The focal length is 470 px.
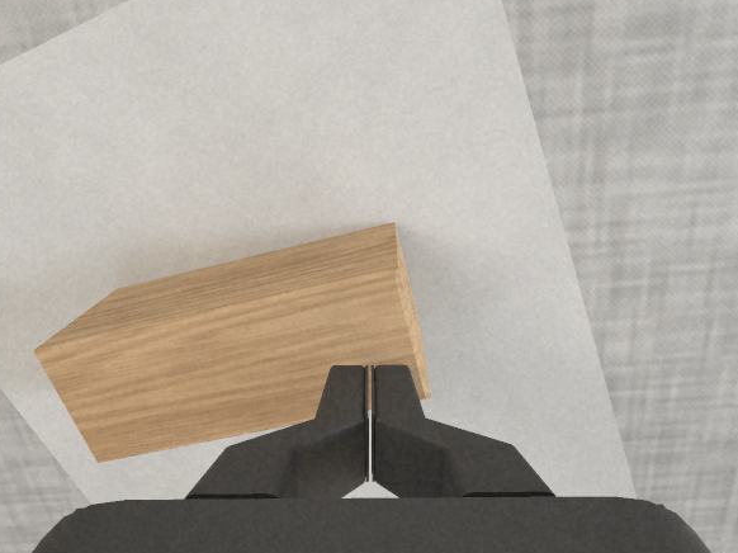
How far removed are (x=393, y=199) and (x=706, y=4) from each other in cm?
11.3

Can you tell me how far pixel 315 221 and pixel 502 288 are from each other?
0.07m

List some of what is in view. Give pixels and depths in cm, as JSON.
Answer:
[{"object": "block", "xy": [235, 344], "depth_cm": 13.6}]

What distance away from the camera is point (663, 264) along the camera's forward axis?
174 mm

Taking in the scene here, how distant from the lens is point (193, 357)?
0.14 metres

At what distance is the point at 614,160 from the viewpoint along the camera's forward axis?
0.527 ft

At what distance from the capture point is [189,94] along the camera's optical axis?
0.16 m

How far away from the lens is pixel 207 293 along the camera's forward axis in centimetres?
14.8

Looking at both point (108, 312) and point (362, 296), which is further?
point (108, 312)

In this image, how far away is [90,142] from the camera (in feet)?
0.54

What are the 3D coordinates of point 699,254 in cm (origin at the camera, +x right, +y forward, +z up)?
(12.1, 17.2, 0.8)

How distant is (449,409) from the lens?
0.658 feet

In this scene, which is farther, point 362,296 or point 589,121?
point 589,121

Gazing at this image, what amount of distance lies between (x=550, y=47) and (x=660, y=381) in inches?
5.41

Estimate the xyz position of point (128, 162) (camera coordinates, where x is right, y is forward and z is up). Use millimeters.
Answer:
(-85, 166, 40)

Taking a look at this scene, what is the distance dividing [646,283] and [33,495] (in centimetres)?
28.6

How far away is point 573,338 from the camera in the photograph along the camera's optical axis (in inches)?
7.33
